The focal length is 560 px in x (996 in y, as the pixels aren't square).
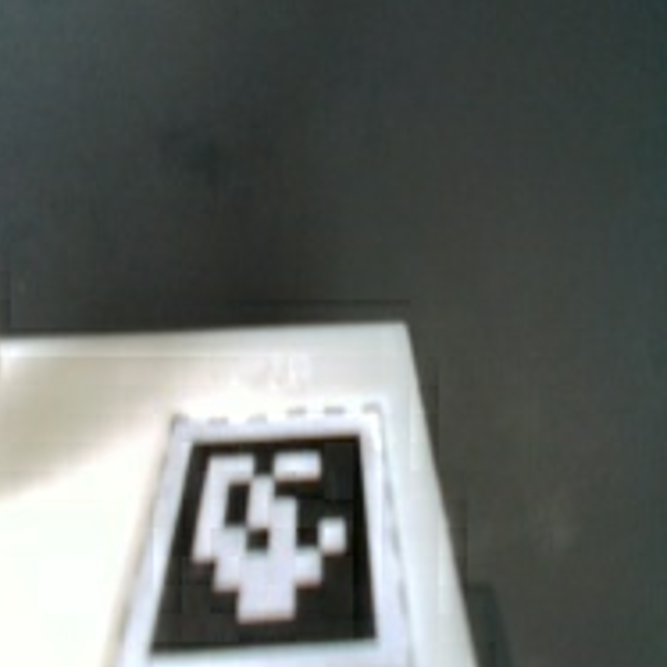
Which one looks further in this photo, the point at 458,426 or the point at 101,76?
the point at 458,426

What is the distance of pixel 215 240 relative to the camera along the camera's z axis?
0.13m

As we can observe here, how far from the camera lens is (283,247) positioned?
0.433ft

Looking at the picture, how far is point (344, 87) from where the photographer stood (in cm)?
12.4

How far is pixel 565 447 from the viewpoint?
145mm

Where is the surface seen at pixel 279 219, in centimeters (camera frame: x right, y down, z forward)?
(-1.2, -1.5, 13.0)

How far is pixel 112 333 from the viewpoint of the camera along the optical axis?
13.7 centimetres

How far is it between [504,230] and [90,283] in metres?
0.10

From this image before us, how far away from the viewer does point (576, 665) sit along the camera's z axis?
0.16 meters

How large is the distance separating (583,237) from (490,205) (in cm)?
2.3

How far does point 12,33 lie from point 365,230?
0.263 feet

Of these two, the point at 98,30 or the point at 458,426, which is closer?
the point at 98,30

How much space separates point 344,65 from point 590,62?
0.05 m

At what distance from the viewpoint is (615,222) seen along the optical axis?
0.432ft

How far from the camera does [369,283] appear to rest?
134 mm

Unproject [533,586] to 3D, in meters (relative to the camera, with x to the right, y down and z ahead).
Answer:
(0.055, 0.039, 0.155)

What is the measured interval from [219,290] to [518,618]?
0.316 feet

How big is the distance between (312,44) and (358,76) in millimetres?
11

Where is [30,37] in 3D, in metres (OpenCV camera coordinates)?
(-0.065, -0.036, 0.120)

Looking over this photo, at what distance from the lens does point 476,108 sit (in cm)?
12.5
